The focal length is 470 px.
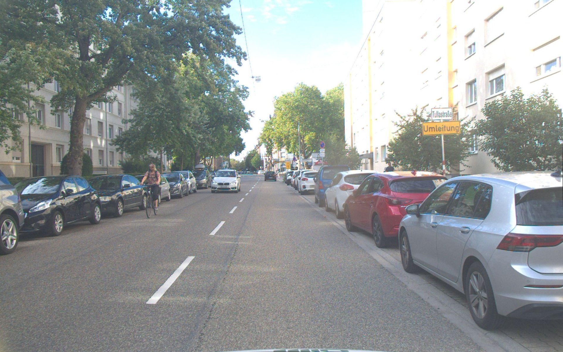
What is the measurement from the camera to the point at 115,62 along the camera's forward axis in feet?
87.4

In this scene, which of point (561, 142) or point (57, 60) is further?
point (57, 60)

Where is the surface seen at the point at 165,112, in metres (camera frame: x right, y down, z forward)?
(-10.69, -5.12, 42.01)

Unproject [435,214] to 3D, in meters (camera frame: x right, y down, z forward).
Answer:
(1.99, 0.53, 6.31)

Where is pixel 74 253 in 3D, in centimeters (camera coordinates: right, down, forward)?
(-401, 145, 899)

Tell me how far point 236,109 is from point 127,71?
41016mm

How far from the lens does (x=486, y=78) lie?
84.7ft

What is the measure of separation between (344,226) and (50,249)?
24.0 ft

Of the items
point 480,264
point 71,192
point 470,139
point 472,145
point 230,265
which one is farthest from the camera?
point 470,139

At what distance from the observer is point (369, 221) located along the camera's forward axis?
932 centimetres

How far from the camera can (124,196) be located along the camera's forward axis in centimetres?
1676

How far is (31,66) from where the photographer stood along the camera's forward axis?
1686 cm

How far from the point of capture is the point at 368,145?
52826 mm

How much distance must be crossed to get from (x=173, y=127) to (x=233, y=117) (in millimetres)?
22564

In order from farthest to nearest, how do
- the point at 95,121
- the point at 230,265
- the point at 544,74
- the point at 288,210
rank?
the point at 95,121 > the point at 544,74 > the point at 288,210 > the point at 230,265

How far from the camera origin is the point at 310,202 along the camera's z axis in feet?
74.6

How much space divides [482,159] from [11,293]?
25.5m

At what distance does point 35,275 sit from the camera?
23.1 feet

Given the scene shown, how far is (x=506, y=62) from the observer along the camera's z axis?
76.2 ft

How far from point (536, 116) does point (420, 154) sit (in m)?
9.03

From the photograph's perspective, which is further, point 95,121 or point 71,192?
point 95,121

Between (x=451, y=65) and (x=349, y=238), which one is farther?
(x=451, y=65)

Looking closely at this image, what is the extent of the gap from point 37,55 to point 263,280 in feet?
47.6
